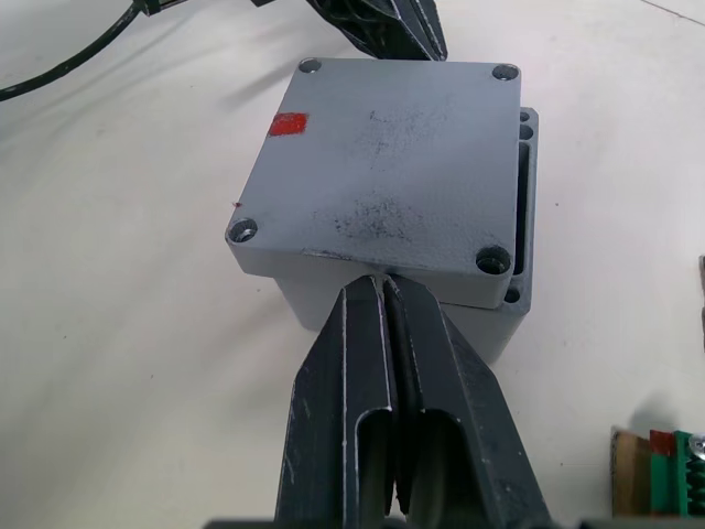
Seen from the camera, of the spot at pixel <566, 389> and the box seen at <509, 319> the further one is the spot at pixel <566, 389>.
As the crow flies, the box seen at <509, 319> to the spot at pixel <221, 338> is 10 centimeters.
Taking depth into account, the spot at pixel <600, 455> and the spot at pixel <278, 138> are 13 centimeters apart.
